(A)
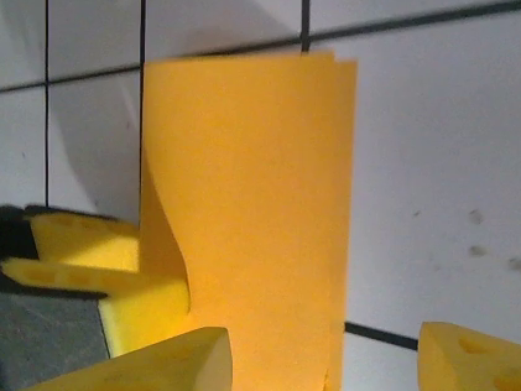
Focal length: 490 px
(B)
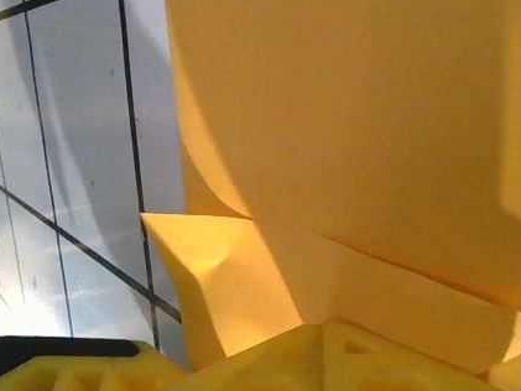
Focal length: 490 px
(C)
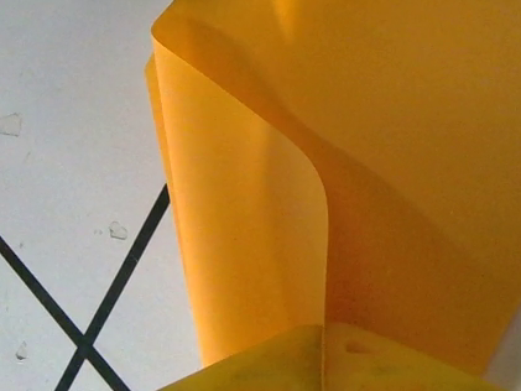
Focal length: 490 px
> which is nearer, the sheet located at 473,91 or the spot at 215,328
The sheet located at 473,91, I think.
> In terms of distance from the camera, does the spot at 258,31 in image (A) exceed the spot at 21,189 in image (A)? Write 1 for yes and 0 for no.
0
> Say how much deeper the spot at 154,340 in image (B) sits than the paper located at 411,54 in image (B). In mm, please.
by 103 mm
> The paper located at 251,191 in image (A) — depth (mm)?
The camera is 192 mm from the paper located at 251,191 in image (A).
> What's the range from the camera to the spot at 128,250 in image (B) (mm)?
About 173 mm from the camera.
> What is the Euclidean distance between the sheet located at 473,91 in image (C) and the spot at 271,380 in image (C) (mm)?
Around 58 mm, point to point.
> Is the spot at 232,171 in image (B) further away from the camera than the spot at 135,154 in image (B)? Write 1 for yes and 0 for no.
0
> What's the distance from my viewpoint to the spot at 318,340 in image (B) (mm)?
Roughly 83 mm.
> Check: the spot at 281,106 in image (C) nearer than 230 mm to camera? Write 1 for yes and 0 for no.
1
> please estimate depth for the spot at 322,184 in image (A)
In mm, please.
The camera is 170 mm from the spot at 322,184 in image (A).
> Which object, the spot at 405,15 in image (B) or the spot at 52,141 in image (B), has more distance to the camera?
The spot at 52,141 in image (B) is the farther one.
